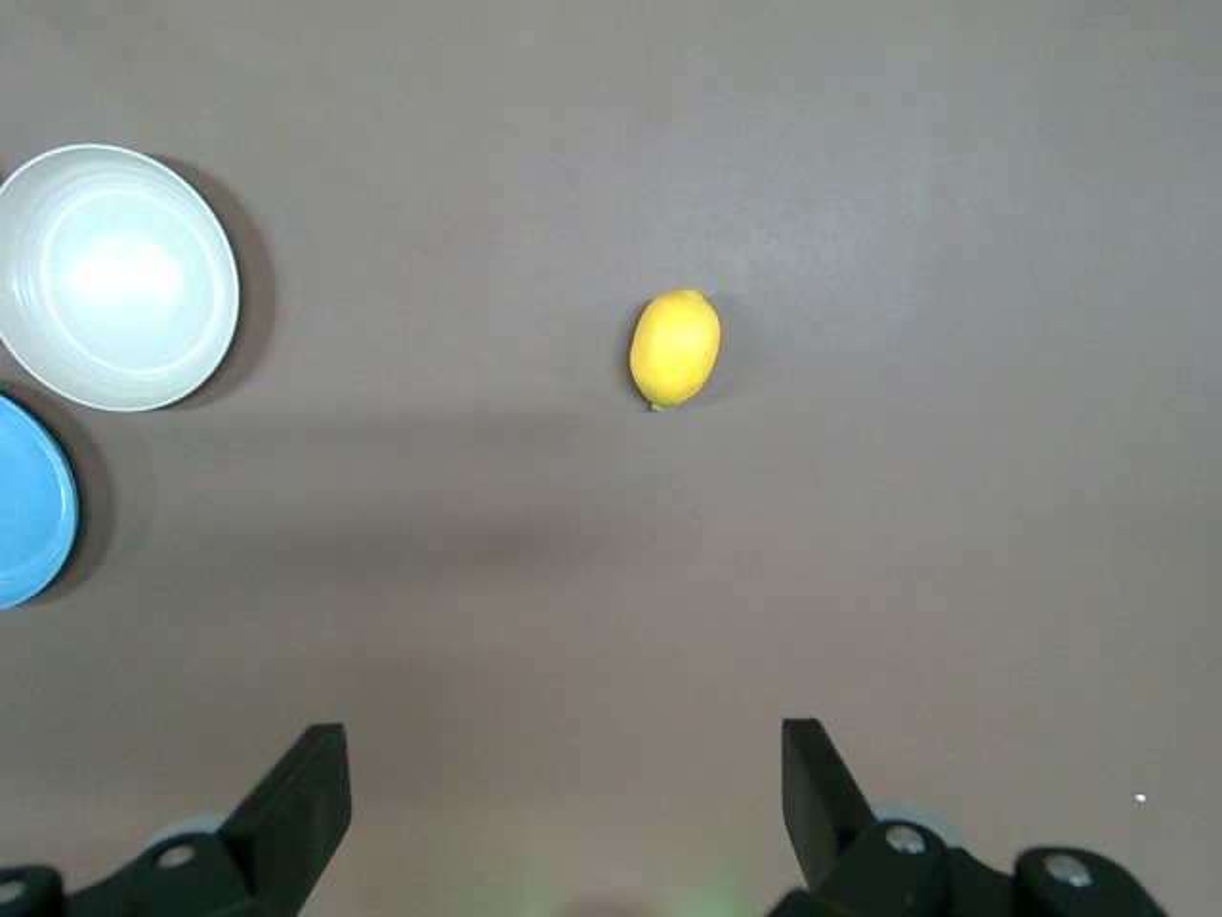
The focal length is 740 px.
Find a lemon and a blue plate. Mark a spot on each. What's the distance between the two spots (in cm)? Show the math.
Lemon: at (676, 339), depth ~ 53.1 cm
Blue plate: at (41, 511), depth ~ 60.0 cm
Offset in the image plane ~ 53.1 cm
Depth offset = 60.0 - 53.1 = 6.9 cm
Distance = sqrt(offset in the image plane**2 + depth offset**2) = sqrt(53.1**2 + 6.9**2) = 53.5 cm
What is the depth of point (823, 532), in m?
0.607
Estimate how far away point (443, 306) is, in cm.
58.1
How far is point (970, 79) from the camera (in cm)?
54.2
